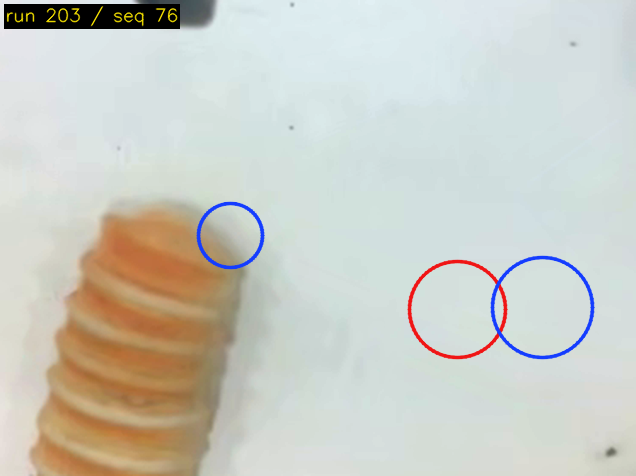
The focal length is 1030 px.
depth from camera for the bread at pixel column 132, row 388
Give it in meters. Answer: 0.390 m.
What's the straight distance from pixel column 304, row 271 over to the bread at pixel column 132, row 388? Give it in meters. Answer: 0.079 m.
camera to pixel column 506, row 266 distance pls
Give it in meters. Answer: 0.413 m.
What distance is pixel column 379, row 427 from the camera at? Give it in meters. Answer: 0.437 m.
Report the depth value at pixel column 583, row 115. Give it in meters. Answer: 0.393 m.
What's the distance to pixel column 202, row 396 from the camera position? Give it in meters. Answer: 0.404 m.
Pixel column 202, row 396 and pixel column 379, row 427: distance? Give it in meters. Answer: 0.079 m.
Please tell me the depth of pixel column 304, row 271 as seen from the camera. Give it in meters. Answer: 0.418 m.
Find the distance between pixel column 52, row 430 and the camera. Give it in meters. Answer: 0.405 m.
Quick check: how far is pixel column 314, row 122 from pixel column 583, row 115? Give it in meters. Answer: 0.104 m.
